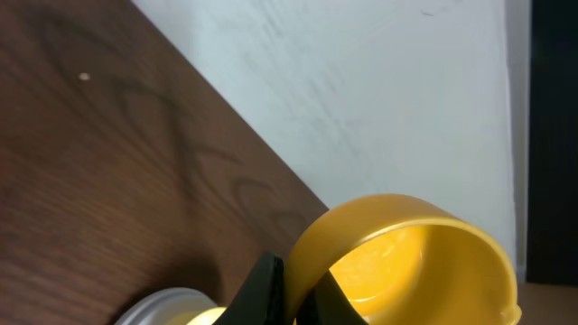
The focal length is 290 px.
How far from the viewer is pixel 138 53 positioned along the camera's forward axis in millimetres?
338

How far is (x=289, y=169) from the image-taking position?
0.58 metres

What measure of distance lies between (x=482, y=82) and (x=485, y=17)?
0.274ft

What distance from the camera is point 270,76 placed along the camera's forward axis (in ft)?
1.29

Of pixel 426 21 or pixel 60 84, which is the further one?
pixel 426 21

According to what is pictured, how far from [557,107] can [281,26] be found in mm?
352

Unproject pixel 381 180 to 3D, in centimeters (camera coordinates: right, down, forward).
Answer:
(16.7, 3.2, 54.4)

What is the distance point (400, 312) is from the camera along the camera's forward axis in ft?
0.37

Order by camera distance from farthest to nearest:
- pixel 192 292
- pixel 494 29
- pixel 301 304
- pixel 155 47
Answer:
pixel 155 47 → pixel 192 292 → pixel 494 29 → pixel 301 304

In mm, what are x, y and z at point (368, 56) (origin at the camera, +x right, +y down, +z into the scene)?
(89, -124, 340)

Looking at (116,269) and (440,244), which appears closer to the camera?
(440,244)

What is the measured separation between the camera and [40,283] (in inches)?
9.51

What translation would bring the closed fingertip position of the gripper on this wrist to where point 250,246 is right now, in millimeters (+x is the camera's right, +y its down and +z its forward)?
(-63, 96, 362)

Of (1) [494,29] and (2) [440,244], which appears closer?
(2) [440,244]

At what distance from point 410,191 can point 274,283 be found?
0.53 meters

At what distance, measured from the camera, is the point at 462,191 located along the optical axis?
0.53 metres

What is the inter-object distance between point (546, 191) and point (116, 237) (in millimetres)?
645

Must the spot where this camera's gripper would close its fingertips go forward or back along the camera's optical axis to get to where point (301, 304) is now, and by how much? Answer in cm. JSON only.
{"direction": "back", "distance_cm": 2.4}

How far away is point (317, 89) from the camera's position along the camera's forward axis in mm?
397

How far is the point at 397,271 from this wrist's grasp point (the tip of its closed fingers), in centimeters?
4.2

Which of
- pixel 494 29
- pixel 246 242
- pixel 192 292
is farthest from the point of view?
pixel 246 242

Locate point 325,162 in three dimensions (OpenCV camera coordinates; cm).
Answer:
(6.2, -0.1, 53.5)

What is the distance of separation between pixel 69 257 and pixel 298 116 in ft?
1.05

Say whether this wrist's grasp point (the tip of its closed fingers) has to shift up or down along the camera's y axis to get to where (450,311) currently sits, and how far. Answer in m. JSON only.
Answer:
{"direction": "down", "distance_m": 0.022}

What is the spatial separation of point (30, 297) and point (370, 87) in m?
0.40

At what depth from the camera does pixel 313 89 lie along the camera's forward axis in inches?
15.68

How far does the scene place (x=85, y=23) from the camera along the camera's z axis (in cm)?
29.4
